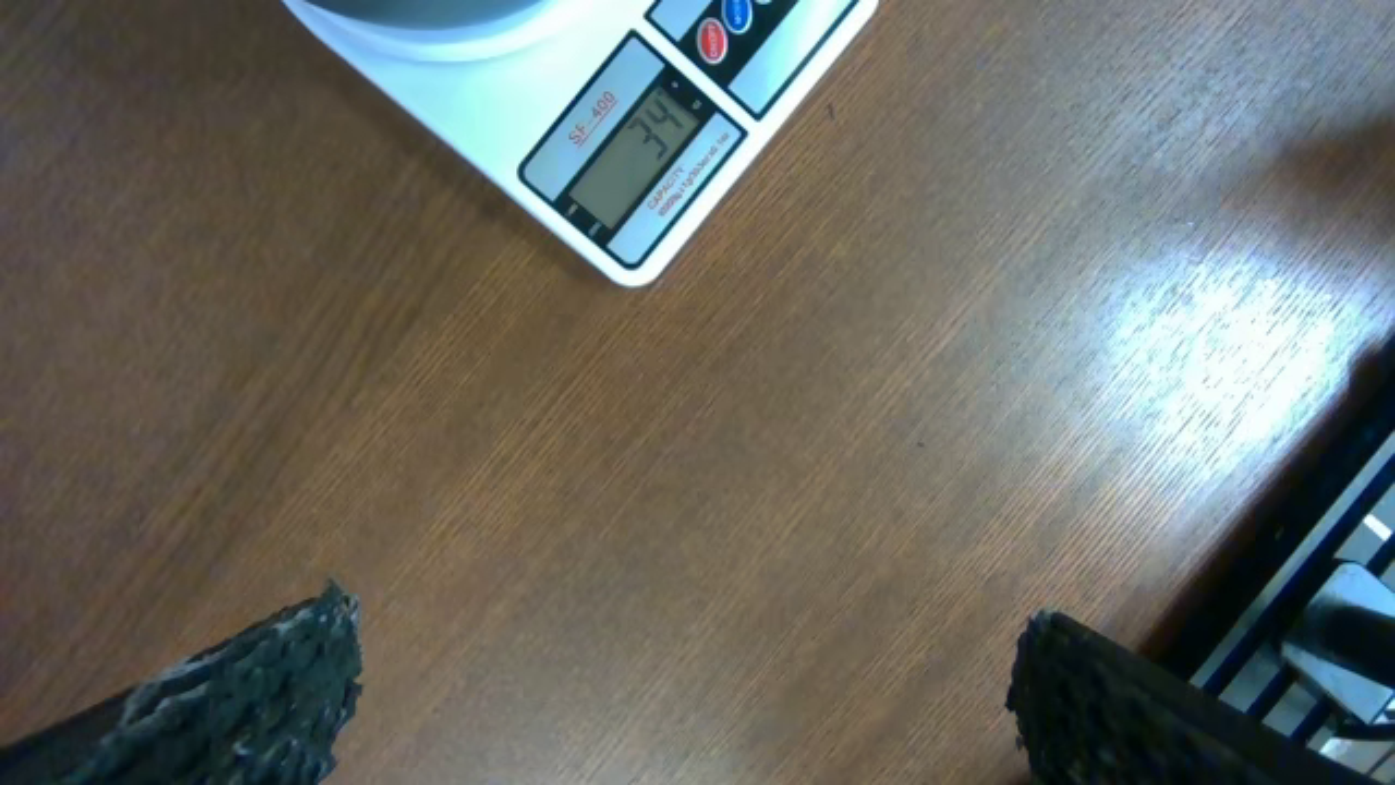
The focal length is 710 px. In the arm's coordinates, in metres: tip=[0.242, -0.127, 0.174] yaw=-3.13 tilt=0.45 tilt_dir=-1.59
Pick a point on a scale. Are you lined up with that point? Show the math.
Scale: at (613, 101)
Where the gripper would land: (688, 475)
Offset right in the picture ≈ -0.029 m
Offset up in the picture ≈ 0.138 m
Picture right, in the arm's axes = (cos(yaw), sin(yaw)) = (cos(-3.13), sin(-3.13)) = (-1.000, -0.012)
Picture up, in the arm's axes = (-sin(yaw), cos(yaw)) = (0.012, -1.000)
Move = offset right × picture right + offset up × picture up = -0.029 × (-1.000, -0.012) + 0.138 × (0.012, -1.000) = (0.031, -0.138) m
Target = tip + move = (0.242, -0.127) + (0.031, -0.138) = (0.273, -0.265) m
Length of the move = √(0.031² + (-0.138)²) = 0.141 m
Lined up (within 0.02 m)? 0.141 ≥ 0.02, so no
